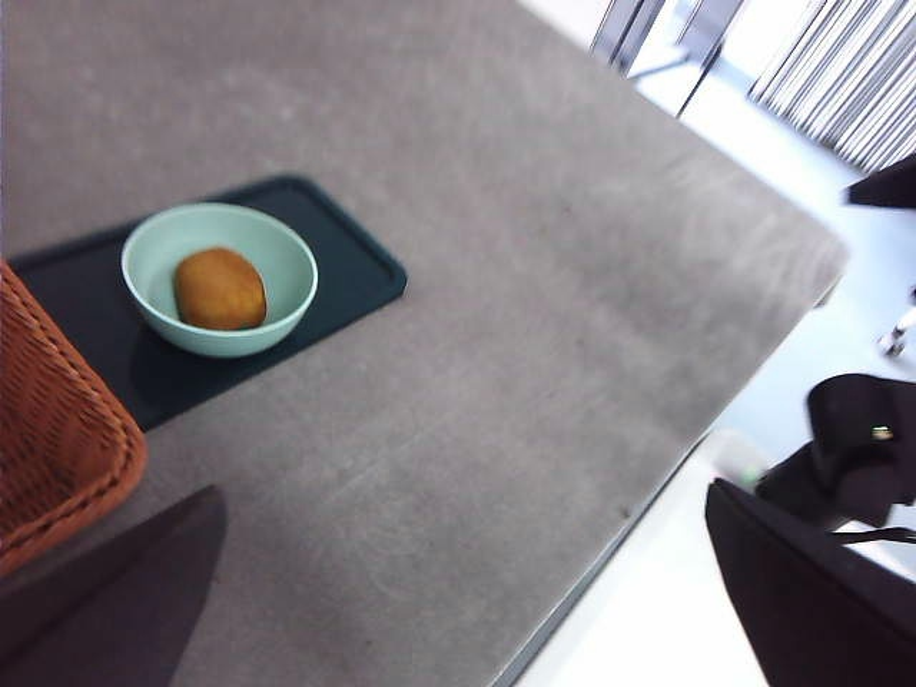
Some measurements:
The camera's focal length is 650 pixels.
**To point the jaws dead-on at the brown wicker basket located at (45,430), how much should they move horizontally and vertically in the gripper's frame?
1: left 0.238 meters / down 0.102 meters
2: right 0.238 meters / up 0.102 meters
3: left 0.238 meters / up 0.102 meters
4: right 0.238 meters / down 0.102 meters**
1

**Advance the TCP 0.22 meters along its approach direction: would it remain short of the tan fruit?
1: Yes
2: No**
1

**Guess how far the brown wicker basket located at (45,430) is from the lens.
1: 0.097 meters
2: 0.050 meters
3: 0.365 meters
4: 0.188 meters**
3

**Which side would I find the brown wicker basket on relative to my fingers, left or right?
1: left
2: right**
1

